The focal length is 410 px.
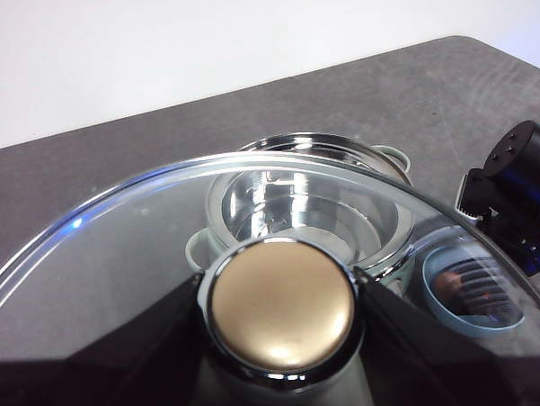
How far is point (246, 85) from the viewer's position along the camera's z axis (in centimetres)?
93.3

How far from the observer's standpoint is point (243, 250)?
0.364ft

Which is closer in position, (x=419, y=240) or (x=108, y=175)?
(x=419, y=240)

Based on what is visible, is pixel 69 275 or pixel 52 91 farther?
pixel 52 91

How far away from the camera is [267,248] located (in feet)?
0.363

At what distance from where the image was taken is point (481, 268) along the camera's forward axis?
0.580ft

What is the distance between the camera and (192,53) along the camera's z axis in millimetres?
831

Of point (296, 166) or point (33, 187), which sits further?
point (33, 187)

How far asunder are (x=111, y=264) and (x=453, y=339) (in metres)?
0.143

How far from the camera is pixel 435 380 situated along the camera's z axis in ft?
0.240

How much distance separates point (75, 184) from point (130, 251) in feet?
1.913

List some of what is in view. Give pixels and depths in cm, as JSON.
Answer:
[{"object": "lid", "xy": [121, 253], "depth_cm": 18.2}]

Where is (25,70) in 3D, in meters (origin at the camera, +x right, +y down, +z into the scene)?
(-0.424, -0.230, 0.719)

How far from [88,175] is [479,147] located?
2.289 ft

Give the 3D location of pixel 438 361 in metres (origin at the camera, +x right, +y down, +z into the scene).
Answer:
(0.031, 0.030, 0.076)

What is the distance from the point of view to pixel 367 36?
0.991 meters

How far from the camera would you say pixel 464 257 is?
7.18 inches

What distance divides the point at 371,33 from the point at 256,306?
1.026 meters
